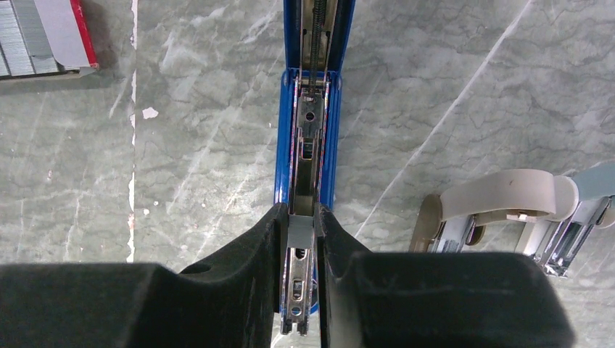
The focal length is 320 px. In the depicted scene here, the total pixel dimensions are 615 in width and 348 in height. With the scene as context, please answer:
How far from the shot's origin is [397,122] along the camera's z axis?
17.6cm

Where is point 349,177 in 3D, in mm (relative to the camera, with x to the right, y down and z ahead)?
(21, 3, 185)

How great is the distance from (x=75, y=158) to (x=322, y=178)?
145 mm

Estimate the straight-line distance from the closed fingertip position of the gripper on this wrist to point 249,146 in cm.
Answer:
5.5

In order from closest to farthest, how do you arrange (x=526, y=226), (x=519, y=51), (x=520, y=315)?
(x=520, y=315) < (x=519, y=51) < (x=526, y=226)

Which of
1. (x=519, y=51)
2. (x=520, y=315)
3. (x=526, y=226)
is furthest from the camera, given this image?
(x=526, y=226)

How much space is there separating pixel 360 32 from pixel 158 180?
142 mm

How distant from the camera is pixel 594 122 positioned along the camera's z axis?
6.93 inches

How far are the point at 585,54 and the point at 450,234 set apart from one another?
119 millimetres

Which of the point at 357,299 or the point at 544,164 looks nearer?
the point at 357,299

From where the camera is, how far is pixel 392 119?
6.92 inches

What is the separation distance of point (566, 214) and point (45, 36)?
0.283m

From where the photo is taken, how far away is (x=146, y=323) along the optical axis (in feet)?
0.108

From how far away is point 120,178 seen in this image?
0.609 ft

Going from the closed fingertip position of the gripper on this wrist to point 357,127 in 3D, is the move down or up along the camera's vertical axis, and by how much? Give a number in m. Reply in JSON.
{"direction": "up", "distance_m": 0.044}

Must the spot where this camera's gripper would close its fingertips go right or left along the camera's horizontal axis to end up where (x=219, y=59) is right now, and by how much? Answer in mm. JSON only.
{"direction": "left", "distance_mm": 44}

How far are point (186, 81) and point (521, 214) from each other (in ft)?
0.560

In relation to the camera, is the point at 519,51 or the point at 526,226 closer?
the point at 519,51

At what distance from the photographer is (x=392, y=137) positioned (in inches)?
7.04

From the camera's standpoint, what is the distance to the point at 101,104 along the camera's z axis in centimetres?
17.3

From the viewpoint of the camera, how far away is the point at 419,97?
17.2 centimetres

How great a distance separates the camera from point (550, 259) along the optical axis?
0.182 meters

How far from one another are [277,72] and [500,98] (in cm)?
12.3

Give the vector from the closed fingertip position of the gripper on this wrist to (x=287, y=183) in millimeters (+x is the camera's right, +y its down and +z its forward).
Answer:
(-7, -13, 12)

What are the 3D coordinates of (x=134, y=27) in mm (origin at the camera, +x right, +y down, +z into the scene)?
(-93, -76, 162)

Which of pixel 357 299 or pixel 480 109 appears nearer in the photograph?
pixel 357 299

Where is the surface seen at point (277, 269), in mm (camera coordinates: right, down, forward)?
(-13, 34, 111)
